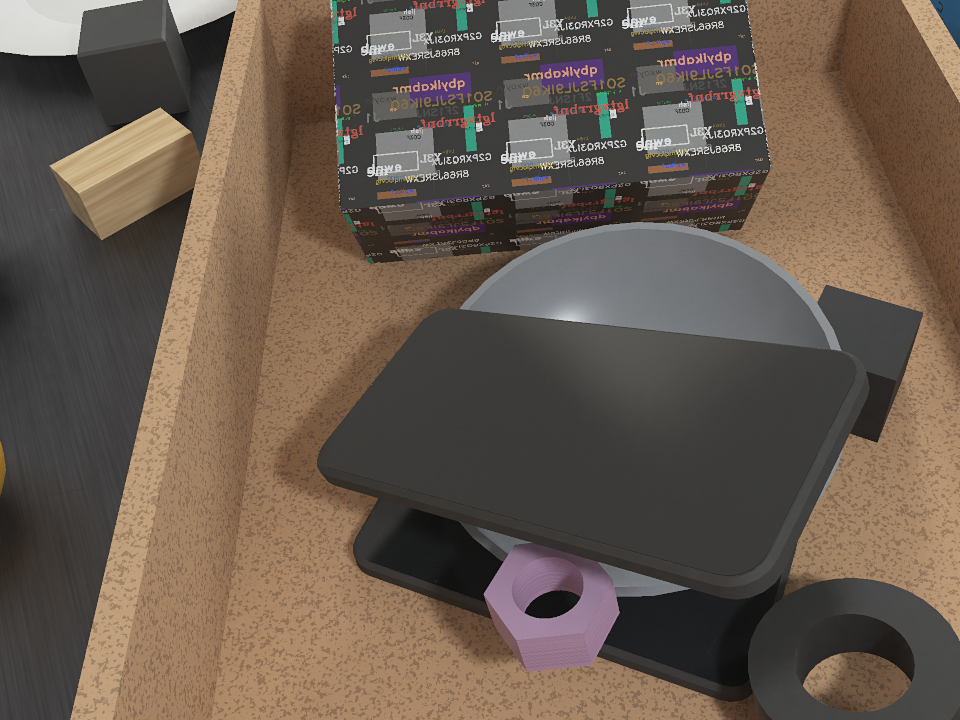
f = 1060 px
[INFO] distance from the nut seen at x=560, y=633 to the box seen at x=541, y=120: 20.8 centimeters
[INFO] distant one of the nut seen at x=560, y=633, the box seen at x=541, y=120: the box
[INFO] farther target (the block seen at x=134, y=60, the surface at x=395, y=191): the block seen at x=134, y=60
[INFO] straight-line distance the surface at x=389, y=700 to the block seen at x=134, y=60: 36.4 centimeters
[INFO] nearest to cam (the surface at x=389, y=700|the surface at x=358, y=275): the surface at x=389, y=700
